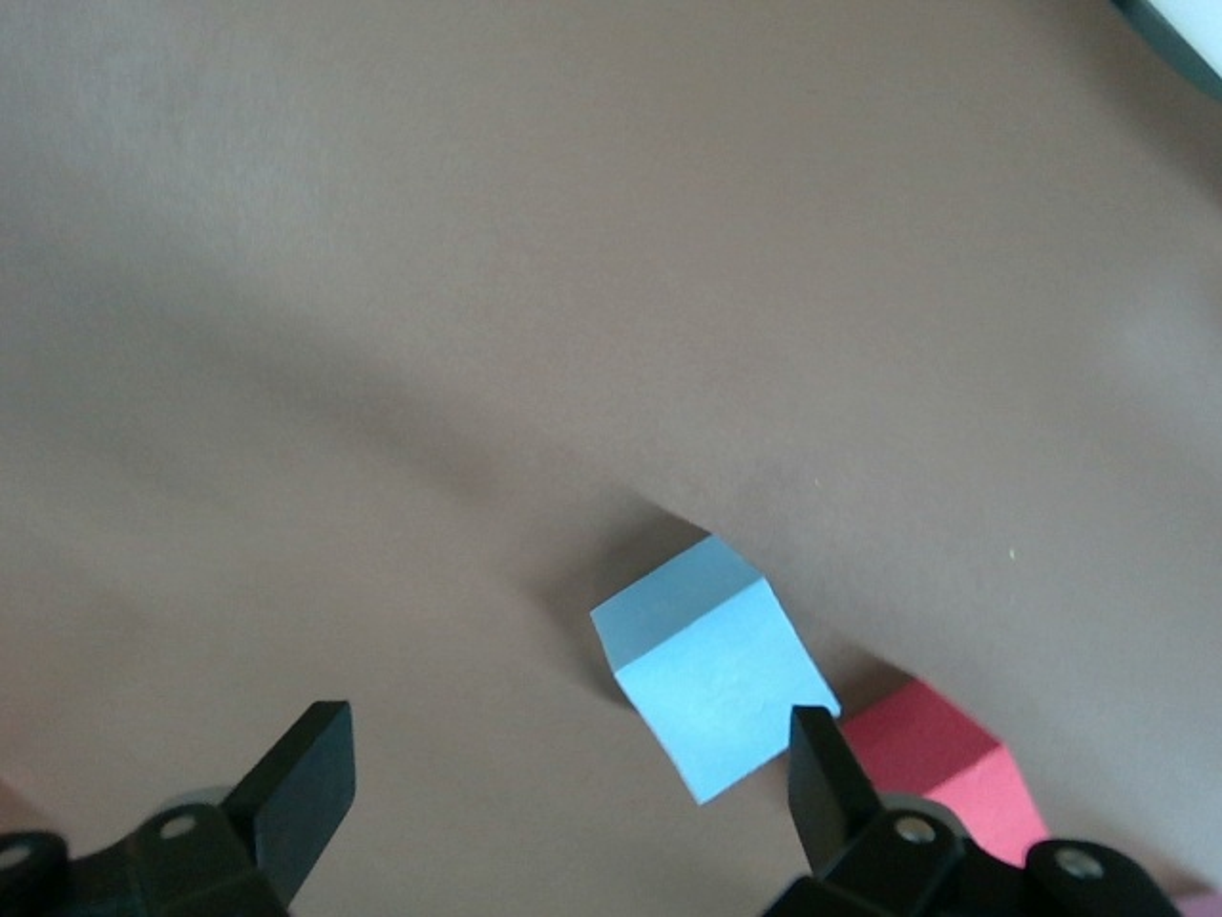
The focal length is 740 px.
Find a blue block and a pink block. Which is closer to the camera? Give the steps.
Blue block: at (707, 654), depth ≈ 24.7 cm
Pink block: at (919, 746), depth ≈ 29.7 cm
Depths: 24.7 < 29.7
Closer to the camera: blue block
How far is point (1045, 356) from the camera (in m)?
0.318
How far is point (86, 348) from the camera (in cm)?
25.5
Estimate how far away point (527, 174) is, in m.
0.270
